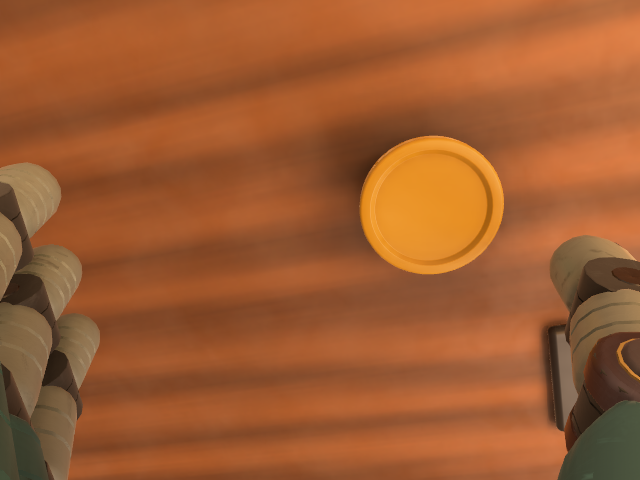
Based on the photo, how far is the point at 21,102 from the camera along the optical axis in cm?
26.2

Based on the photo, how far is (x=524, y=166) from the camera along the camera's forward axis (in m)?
0.24

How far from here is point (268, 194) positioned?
262mm

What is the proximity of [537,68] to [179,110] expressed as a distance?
0.620 feet

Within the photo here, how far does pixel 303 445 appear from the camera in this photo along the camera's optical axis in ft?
1.05

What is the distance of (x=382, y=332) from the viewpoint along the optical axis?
0.929 ft

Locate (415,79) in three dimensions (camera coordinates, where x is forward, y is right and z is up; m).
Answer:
(0.233, 0.049, 0.083)

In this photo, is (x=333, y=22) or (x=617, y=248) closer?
(x=617, y=248)

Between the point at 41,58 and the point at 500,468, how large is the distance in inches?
15.01

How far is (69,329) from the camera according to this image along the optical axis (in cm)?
20.4

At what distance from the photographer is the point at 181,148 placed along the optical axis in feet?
0.85

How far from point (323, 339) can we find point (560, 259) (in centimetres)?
14.9

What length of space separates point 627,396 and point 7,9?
324mm

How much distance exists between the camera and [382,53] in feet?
0.76

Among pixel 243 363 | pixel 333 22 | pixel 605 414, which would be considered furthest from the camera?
pixel 243 363

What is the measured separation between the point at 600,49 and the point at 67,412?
283mm

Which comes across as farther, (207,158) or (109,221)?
(109,221)

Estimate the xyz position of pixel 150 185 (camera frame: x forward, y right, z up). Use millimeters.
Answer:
(269, -101, 32)

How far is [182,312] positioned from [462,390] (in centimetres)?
18.8

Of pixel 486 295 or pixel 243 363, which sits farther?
pixel 243 363

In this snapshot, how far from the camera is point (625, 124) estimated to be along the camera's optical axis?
22.9cm

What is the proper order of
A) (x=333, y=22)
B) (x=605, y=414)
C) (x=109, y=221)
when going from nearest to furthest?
(x=605, y=414) < (x=333, y=22) < (x=109, y=221)

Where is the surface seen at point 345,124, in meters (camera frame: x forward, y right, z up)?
(0.245, 0.014, 0.062)
